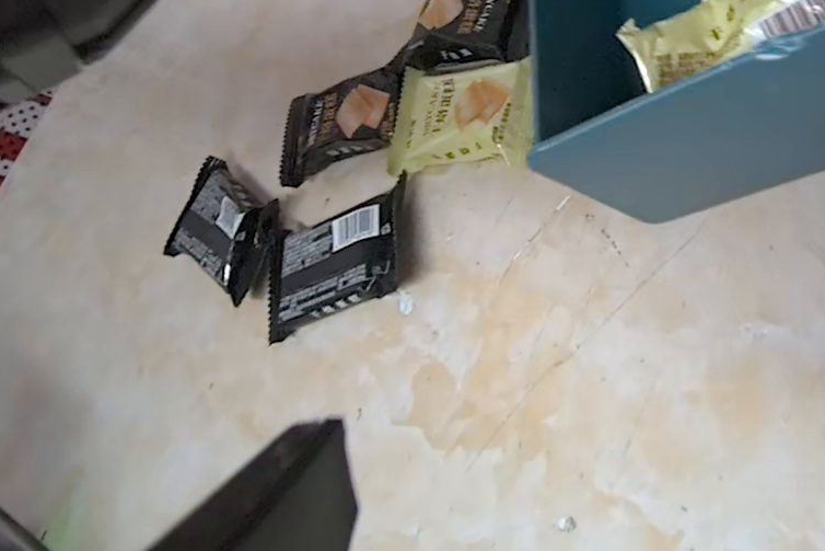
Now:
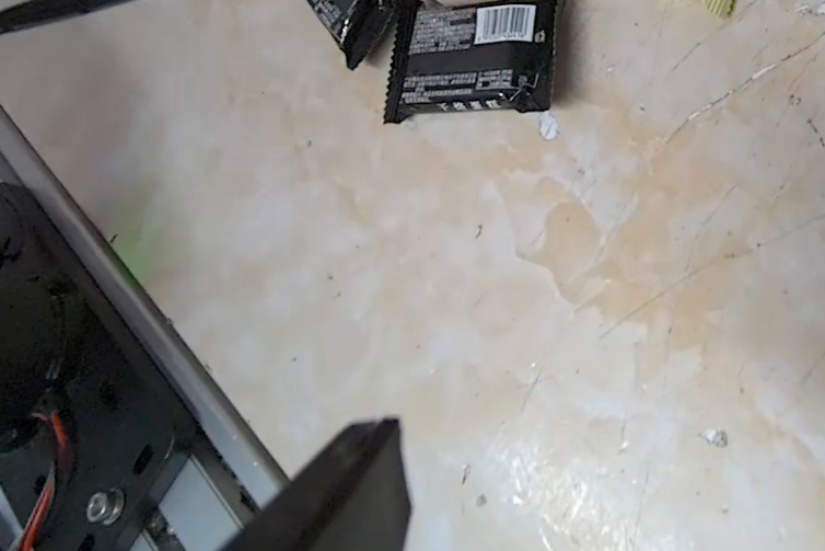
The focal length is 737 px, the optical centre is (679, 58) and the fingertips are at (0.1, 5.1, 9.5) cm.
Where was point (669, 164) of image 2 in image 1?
[502, 303]
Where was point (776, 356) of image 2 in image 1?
[602, 436]
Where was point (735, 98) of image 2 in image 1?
[546, 230]
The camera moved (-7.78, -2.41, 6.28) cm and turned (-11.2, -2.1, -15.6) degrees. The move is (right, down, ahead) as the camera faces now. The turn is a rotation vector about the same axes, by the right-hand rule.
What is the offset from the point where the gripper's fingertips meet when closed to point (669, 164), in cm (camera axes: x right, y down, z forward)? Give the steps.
Match in image 1: (502, 303)
Lens distortion: small
Without the rotation = (502, 303) rotated by (11.2, 2.1, 15.6) degrees = (499, 102)
Shift in x = 499 - 669 = -170 px
Pixels from centre = 499 - 679 = -180 px
Depth = (focal length * move right - pixels from centre * move ahead) / shift = (737 * (-7.78) - (-180) * 6.28) / (-170) = (-5733.86 - (-1130.4)) / (-170) = -4603.46 / (-170) = 27.1 cm
Right of the camera: about -0.4 cm
Down from the camera: about 3.7 cm
Offset = (right, down, depth) - fingertips = (-0.4, 3.7, 27.1) - (0.1, 5.1, 9.5) = (-0.5, -1.4, 17.6) cm
Is that point where the fingertips would close? no
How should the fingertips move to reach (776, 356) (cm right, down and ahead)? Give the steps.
Match in image 1: (602, 436)
Lens distortion: small
Without the rotation = (602, 436) rotated by (11.2, 2.1, 15.6) degrees = (561, 241)
Shift in x = 561 - 776 = -215 px
Pixels from centre = 561 - 679 = -118 px
Depth = (focal length * move right - pixels from centre * move ahead) / shift = (737 * (-7.78) - (-118) * 6.28) / (-215) = (-5733.86 - (-741.04)) / (-215) = -4992.82 / (-215) = 23.2 cm
Right of the camera: about 3.0 cm
Down from the camera: about 8.8 cm
Offset = (right, down, depth) - fingertips = (3.0, 8.8, 23.2) - (0.1, 5.1, 9.5) = (2.9, 3.7, 13.7) cm
Is that point where the fingertips would close? no
